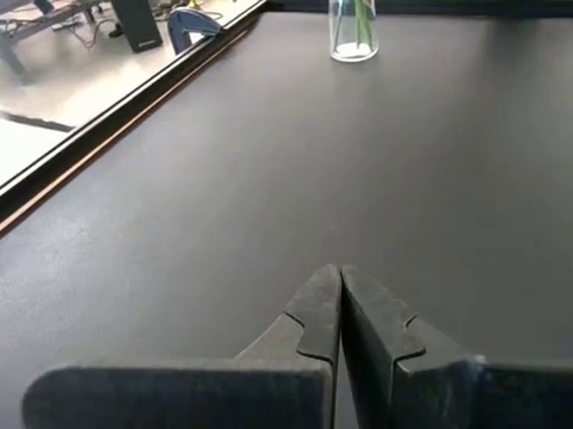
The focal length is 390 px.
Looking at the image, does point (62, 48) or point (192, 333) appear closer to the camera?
point (192, 333)

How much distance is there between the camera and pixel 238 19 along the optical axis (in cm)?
57.3

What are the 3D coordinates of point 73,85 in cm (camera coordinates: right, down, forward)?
(-154.0, -93.8, 287.7)

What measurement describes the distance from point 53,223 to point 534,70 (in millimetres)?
472

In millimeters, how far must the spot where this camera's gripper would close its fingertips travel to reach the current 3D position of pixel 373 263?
141

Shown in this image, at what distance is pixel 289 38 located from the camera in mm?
532

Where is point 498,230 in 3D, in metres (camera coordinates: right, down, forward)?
(0.139, 0.011, 0.245)

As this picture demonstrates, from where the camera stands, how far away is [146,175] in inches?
14.06

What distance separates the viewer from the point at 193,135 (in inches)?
15.48

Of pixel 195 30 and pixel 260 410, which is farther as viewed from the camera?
pixel 195 30

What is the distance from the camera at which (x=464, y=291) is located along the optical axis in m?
0.22

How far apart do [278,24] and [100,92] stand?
2.54 m

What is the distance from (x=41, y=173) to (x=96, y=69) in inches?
122.27

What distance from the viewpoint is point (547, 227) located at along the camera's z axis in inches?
9.45

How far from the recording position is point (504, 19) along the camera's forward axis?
0.47m

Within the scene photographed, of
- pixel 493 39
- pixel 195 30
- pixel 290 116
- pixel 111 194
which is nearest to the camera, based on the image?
pixel 111 194

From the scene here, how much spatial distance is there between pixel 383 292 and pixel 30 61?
4.18 metres

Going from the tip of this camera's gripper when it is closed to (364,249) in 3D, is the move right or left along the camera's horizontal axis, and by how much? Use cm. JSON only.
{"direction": "right", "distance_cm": 3.6}

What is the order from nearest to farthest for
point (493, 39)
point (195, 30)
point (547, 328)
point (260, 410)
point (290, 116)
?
point (260, 410), point (547, 328), point (290, 116), point (493, 39), point (195, 30)

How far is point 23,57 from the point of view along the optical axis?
346.0cm

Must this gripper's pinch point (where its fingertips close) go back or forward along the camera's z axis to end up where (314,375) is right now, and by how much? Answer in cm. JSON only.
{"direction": "back", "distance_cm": 7.2}

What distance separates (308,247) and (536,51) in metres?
0.35

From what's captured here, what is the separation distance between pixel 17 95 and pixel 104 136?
3158mm

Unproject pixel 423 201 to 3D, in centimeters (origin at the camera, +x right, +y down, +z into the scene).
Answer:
(9.9, -0.9, 27.5)

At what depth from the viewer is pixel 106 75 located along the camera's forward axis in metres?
2.91

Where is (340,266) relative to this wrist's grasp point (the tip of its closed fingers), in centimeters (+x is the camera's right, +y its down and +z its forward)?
(1.9, 1.3, 13.9)
